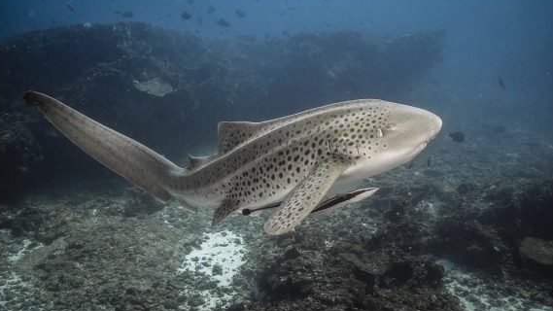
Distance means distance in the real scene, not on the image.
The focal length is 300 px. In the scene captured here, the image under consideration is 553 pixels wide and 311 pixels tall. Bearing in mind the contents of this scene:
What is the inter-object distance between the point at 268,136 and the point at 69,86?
18.6m

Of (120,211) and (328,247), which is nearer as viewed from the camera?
(328,247)

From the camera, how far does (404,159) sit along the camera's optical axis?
2960mm

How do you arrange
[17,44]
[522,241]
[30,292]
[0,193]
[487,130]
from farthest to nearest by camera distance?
[487,130] > [17,44] > [0,193] > [522,241] > [30,292]

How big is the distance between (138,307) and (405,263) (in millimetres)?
6257

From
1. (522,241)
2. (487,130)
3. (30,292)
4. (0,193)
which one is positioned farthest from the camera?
(487,130)

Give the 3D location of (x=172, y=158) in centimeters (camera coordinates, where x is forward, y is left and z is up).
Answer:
(1762, 614, -19)

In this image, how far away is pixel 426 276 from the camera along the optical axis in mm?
7265

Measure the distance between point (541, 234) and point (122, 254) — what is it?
522 inches

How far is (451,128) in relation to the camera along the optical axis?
31.9 meters

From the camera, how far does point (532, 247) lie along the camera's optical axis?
8.65 meters

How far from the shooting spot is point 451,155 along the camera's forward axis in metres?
22.6

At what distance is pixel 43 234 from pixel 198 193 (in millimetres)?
8659

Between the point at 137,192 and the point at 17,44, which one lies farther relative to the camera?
the point at 17,44

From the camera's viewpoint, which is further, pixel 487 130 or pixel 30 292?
pixel 487 130

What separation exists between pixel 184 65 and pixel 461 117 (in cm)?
3503

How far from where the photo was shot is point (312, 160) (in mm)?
3046

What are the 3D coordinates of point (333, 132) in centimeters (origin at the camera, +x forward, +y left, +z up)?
(301, -57, 23)

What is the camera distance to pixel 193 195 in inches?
148

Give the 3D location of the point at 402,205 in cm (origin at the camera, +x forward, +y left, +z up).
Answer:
(938, -391, -154)

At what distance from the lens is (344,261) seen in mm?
6740

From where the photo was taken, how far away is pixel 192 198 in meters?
3.85

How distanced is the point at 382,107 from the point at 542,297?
7.95 meters
